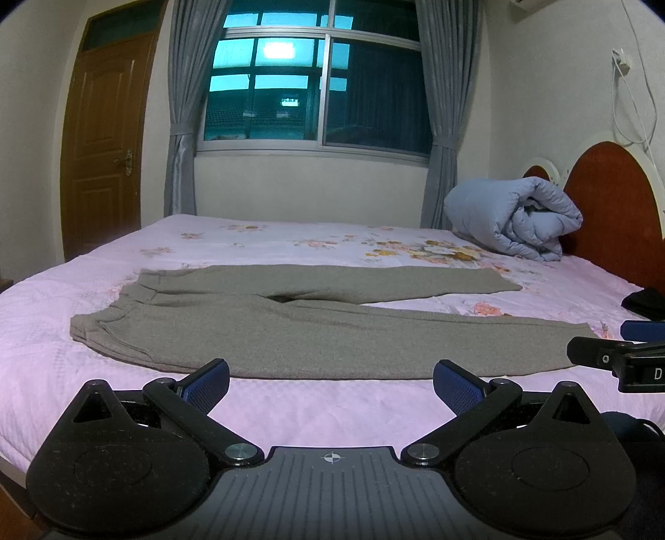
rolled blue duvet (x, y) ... [511, 216]
